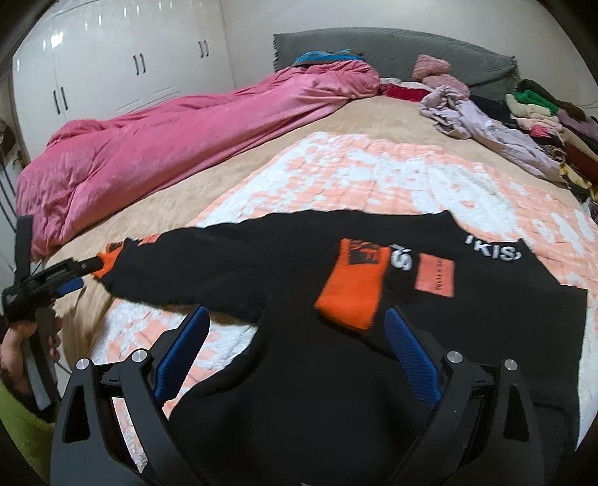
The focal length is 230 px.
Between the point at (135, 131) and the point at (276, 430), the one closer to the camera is the point at (276, 430).
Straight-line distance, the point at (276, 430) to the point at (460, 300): 19.5 centimetres.
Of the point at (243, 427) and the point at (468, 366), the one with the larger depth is the point at (243, 427).
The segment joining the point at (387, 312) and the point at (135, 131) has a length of 71.6 centimetres.
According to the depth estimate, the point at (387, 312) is 10.6 centimetres from the camera.
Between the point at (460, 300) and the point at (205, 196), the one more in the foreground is the point at (460, 300).
